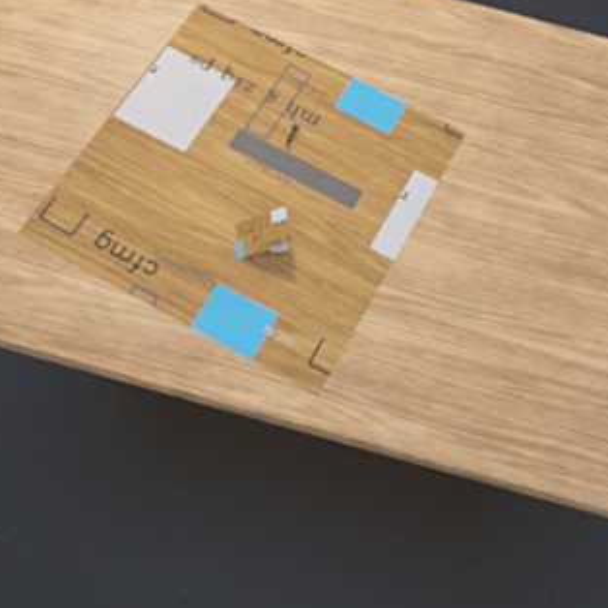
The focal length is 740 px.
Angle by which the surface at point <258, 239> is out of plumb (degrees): 61°
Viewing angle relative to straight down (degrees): 22°
